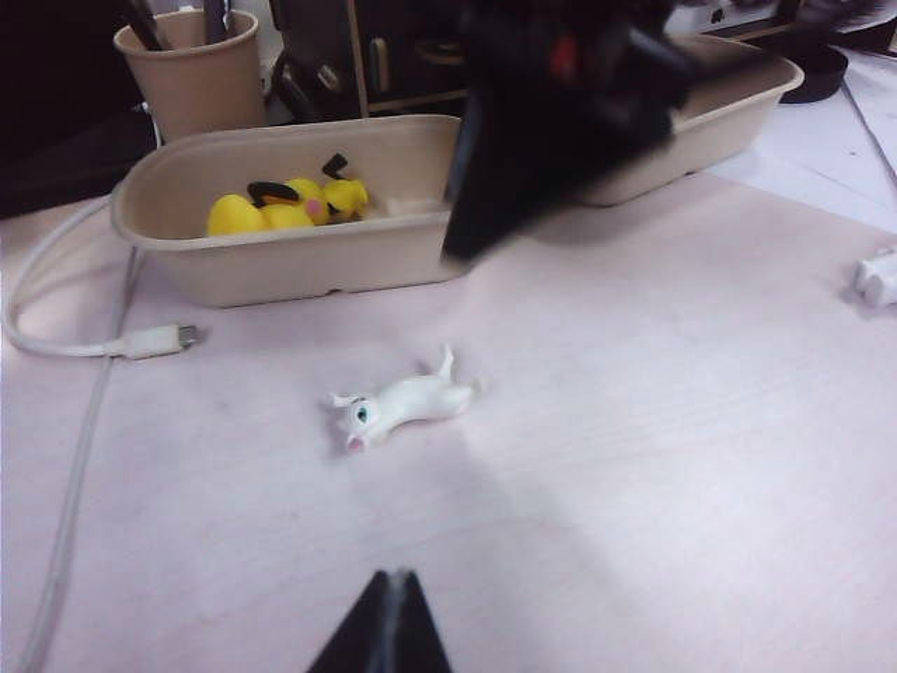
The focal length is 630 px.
Prompt: What's the straight-line gap from fingertip to the slim white doll (meters)? Round it. Number only.
Response: 0.17

